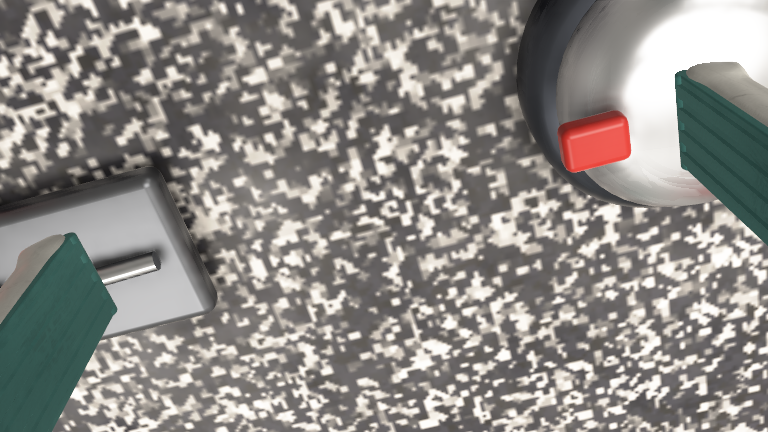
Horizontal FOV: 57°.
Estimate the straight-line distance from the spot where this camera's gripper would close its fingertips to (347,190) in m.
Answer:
0.126

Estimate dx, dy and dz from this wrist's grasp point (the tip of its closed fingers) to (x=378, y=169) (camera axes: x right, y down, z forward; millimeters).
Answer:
(0, -15, 121)

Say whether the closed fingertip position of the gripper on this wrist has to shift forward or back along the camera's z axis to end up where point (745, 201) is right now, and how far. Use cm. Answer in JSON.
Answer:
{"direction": "back", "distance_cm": 3.1}

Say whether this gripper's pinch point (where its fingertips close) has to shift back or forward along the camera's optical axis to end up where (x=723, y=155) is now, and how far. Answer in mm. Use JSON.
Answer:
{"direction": "back", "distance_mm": 29}

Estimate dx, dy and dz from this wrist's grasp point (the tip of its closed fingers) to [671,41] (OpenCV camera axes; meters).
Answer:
(0.091, -0.050, 0.049)

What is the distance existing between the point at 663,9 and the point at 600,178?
62 millimetres

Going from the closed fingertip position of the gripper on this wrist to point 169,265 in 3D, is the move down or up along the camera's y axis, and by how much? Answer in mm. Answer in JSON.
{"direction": "down", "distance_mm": 25}

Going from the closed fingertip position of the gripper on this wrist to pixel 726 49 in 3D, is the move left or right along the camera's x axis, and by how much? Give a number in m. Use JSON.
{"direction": "right", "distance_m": 0.110}

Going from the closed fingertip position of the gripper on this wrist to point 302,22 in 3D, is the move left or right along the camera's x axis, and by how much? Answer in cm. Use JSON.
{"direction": "left", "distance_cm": 2.8}

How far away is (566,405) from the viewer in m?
0.361

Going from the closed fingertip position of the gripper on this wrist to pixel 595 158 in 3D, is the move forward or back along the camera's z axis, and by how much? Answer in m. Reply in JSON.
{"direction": "forward", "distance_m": 0.059}

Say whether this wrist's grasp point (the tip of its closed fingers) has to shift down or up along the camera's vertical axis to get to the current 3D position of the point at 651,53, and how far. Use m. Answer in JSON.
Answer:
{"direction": "up", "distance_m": 0.046}

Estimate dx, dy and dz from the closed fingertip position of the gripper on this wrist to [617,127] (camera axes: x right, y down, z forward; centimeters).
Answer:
(7.6, -2.4, 5.4)

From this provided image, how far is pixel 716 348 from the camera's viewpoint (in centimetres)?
34.8

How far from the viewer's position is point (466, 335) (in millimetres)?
337

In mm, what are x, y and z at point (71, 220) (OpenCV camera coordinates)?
(-124, 2, 282)

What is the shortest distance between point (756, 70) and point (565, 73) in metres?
0.059

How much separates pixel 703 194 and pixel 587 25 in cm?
7.3

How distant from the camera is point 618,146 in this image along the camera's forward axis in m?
0.229

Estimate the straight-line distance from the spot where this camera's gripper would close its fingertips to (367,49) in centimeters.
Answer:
11.3
